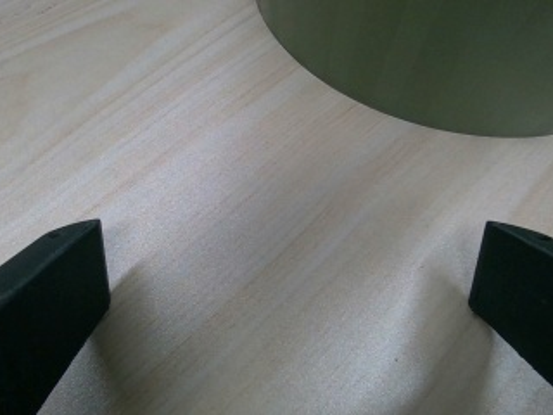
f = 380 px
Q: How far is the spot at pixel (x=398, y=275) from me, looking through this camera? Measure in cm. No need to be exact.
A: Close to 10 centimeters.
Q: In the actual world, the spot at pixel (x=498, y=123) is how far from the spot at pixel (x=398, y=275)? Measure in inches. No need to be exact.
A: roughly 2 inches
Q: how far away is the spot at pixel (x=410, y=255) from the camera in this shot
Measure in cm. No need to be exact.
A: Looks like 10 centimeters.
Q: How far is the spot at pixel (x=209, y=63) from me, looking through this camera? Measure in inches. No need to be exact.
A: I'd say 5 inches.
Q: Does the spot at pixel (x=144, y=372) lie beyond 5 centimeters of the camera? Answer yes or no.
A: yes
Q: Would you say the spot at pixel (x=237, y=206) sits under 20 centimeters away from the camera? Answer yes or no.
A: yes
